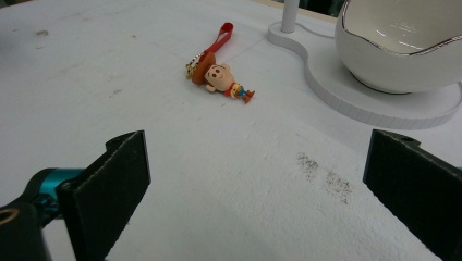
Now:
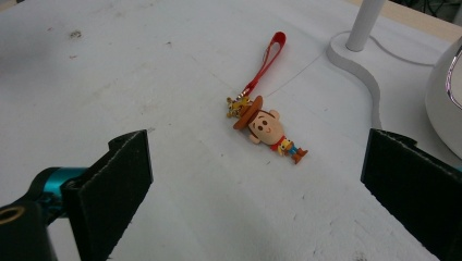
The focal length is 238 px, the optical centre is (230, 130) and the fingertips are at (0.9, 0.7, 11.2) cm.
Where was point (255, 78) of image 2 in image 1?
[208, 48]
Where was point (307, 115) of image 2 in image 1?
[254, 74]
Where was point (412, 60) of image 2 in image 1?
[330, 35]
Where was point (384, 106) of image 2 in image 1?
[311, 61]
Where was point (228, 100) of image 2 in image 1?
[187, 66]
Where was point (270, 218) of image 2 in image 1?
[227, 139]
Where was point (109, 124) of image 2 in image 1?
[76, 90]
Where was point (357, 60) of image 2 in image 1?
[290, 37]
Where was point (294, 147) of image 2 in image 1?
[244, 90]
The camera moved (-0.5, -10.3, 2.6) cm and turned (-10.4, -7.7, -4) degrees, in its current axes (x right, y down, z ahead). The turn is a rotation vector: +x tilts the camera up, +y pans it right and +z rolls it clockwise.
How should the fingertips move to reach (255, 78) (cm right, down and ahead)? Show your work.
Match in image 1: (208, 48)
Lens distortion: small
With the camera's turn undone = (208, 48) rotated by (10.4, 7.7, 4) degrees = (247, -4)
Parallax in y = -4 - 78 = -82 px
Pixels from centre = -4 - 130 = -134 px
Depth = (focal length · move down - pixels from centre · move ahead) / parallax = (238 · (-10.3) - (-134) · 2.6) / (-82) = (-2451.4 - (-348.4)) / (-82) = -2103 / (-82) = 25.6 cm
Right of the camera = (x - centre x) · depth / focal length = (255 - 230) · 25.6 / 238 = 2.7 cm
Down from the camera = (y - centre y) · depth / focal length = (78 - 130) · 25.6 / 238 = -5.6 cm
From the fingertips = (right, down, depth) - fingertips = (2.7, -5.6, 25.6) - (0.9, 0.7, 11.2) = (1.8, -6.3, 14.4) cm
Would the fingertips close on that exact spot? no
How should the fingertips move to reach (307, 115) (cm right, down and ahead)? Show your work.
Match in image 1: (254, 74)
Lens distortion: small
With the camera's turn undone = (254, 74) rotated by (10.4, 7.7, 4) degrees = (295, 27)
Parallax in y = 27 - 115 = -88 px
Pixels from centre = 27 - 130 = -103 px
Depth = (focal length · move down - pixels from centre · move ahead) / parallax = (238 · (-10.3) - (-103) · 2.6) / (-88) = (-2451.4 - (-267.8)) / (-88) = -2183.6 / (-88) = 24.8 cm
Right of the camera = (x - centre x) · depth / focal length = (307 - 230) · 24.8 / 238 = 8.0 cm
Down from the camera = (y - centre y) · depth / focal length = (115 - 130) · 24.8 / 238 = -1.6 cm
From the fingertips = (right, down, depth) - fingertips = (8.0, -1.6, 24.8) - (0.9, 0.7, 11.2) = (7.1, -2.3, 13.6) cm
Would the fingertips close on that exact spot? no
